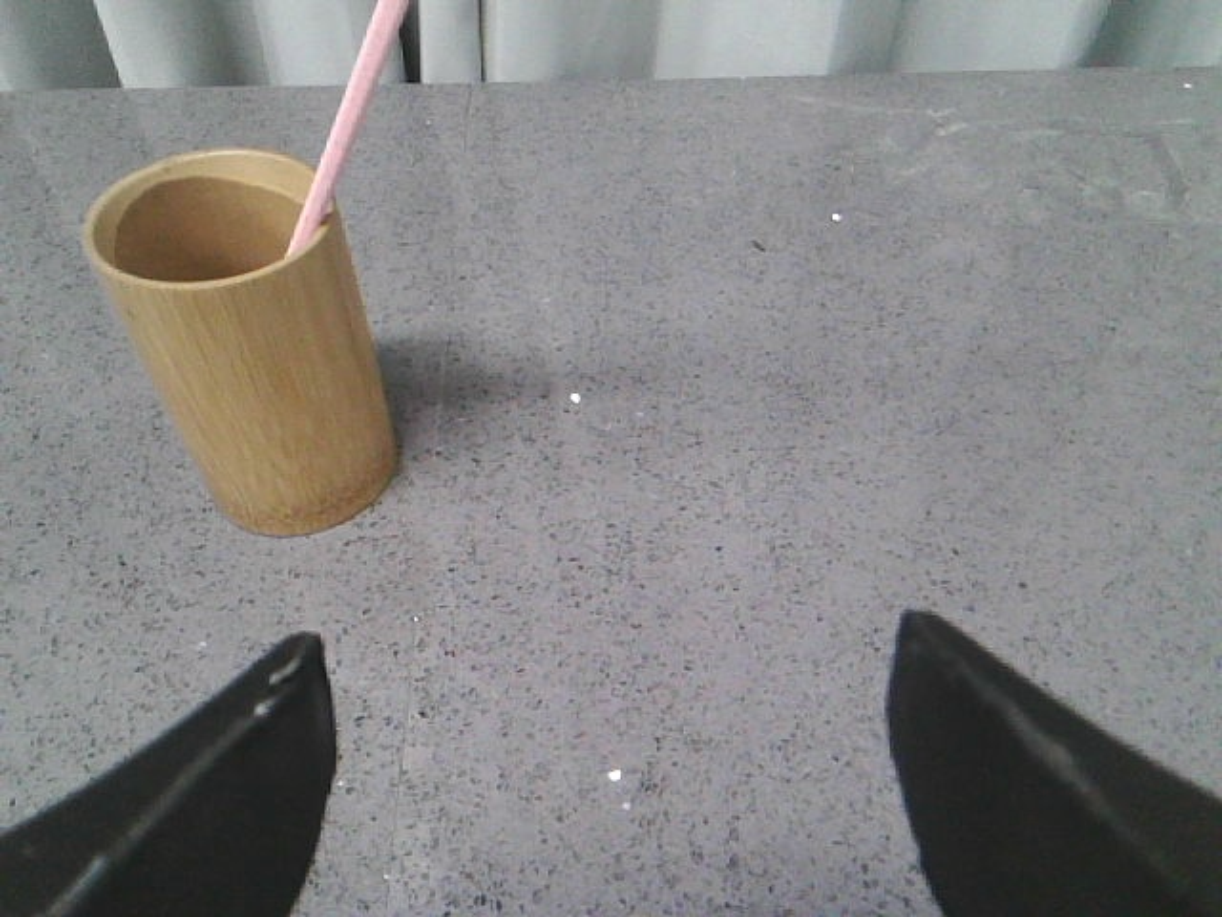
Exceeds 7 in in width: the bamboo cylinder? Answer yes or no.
no
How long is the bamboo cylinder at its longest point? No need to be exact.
6 in
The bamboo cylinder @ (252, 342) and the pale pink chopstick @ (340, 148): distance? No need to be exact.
3 in
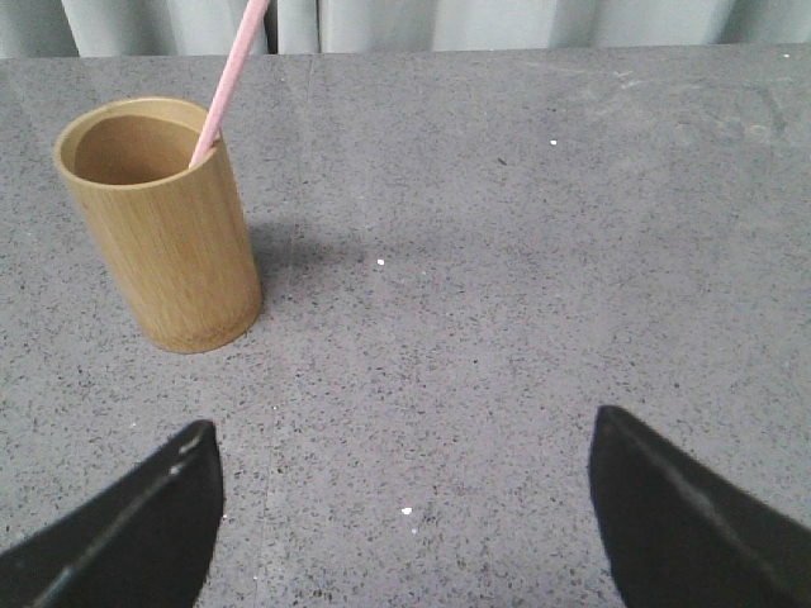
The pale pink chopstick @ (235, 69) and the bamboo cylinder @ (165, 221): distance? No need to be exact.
3 in
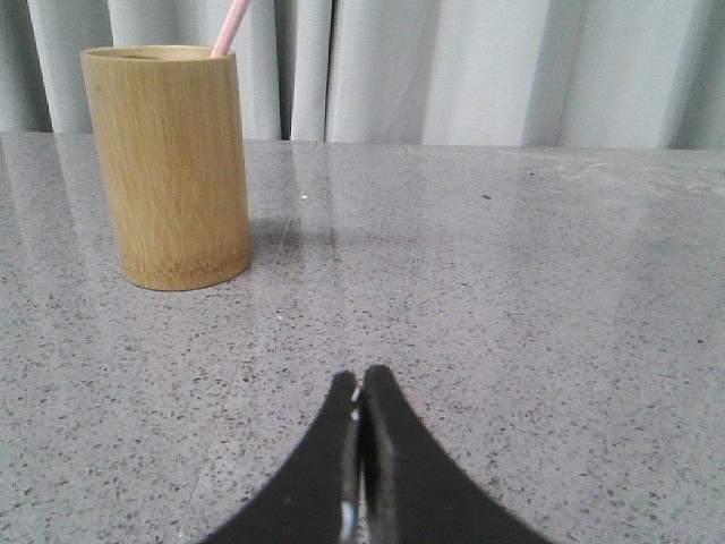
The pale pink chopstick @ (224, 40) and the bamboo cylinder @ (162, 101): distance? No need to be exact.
2 in
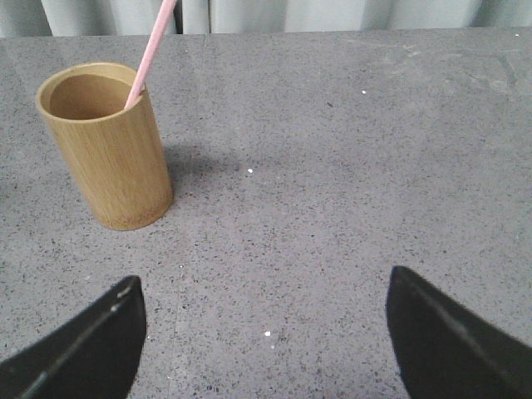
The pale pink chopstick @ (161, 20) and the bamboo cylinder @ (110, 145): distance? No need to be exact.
4 in
